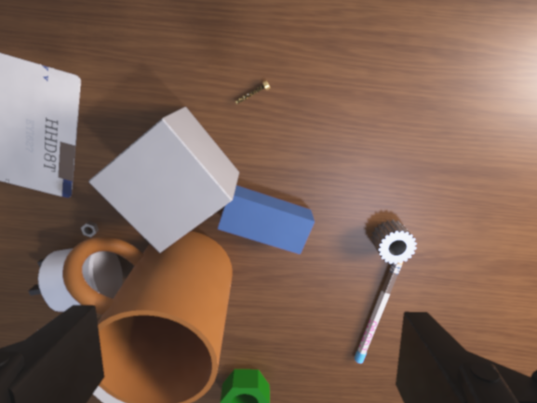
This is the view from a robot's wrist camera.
How far does the camera sit from the block seen at x=267, y=220? In millimeters, please.
Answer: Approximately 235 millimeters
What is the depth gap between the gripper fingertips and the nut seen at x=87, y=231, along the approach direction only? In millimeters, please.
Answer: Approximately 161 millimeters
left or right of the jaws: the pencil seen at x=378, y=312
Answer: Right
gripper to the gear seen at x=397, y=247: go left or go right?
Answer: Right
Would a 200 millimeters advance of the TCP along its approach vector fall short of the mug seen at x=154, y=344? Answer yes or no.
Answer: No
Within 50 millimeters, is the end effector aimed at the mug seen at x=154, y=344? Answer yes or no.
Answer: No
what sideways move puts the gripper in line with the nut seen at x=87, y=231? In millimeters, please.
Answer: Left: 135 millimeters
